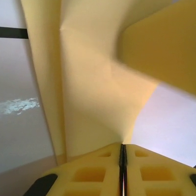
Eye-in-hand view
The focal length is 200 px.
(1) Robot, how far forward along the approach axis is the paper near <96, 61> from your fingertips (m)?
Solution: That'd be 0.012 m.
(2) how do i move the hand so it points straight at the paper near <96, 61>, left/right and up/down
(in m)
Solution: Slide 0.012 m left and 0.042 m up.
